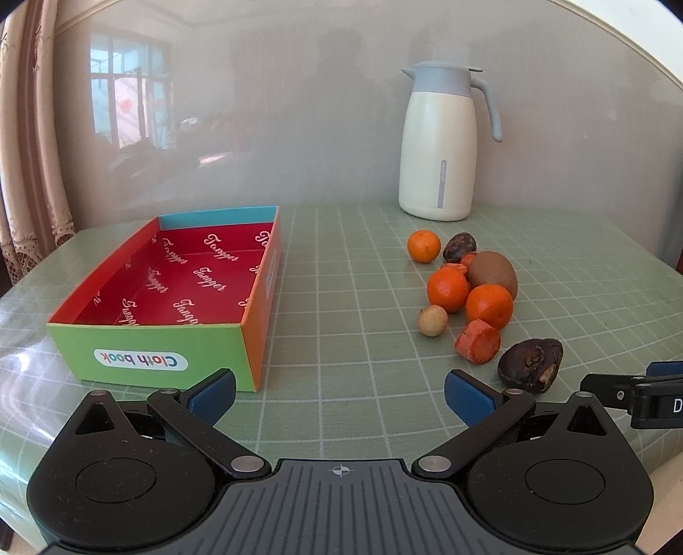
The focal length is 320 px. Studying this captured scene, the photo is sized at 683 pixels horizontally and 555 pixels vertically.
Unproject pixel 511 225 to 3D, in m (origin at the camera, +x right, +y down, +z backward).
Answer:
(0.299, -0.122, -0.493)

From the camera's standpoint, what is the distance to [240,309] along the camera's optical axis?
28.5cm

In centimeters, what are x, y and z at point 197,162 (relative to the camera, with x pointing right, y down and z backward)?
(-28.3, -26.2, -54.2)

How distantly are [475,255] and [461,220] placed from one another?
0.683 feet

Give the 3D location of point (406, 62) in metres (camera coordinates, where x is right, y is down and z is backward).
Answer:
(0.120, -0.429, -0.465)

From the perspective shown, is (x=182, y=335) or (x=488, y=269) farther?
(x=488, y=269)

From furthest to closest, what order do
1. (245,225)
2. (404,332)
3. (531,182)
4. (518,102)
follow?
(531,182) > (518,102) > (245,225) > (404,332)

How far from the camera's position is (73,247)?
1.444 ft

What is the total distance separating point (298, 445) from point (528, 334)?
0.22m

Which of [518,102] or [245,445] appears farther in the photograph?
[518,102]

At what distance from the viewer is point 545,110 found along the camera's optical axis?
19.52 inches

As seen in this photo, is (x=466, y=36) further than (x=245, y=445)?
Yes

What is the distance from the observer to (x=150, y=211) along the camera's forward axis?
580 millimetres

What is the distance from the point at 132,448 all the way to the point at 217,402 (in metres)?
0.05

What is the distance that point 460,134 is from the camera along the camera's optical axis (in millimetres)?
427

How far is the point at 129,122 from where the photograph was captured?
0.48 metres

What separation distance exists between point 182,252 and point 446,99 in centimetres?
44.5

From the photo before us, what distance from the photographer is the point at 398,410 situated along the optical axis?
0.19 m

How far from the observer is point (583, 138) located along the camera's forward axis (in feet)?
1.70

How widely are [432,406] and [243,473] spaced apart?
0.16m

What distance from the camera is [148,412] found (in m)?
0.08

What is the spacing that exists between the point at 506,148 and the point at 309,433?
0.65 metres

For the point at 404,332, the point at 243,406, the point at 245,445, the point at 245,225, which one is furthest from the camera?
the point at 245,225
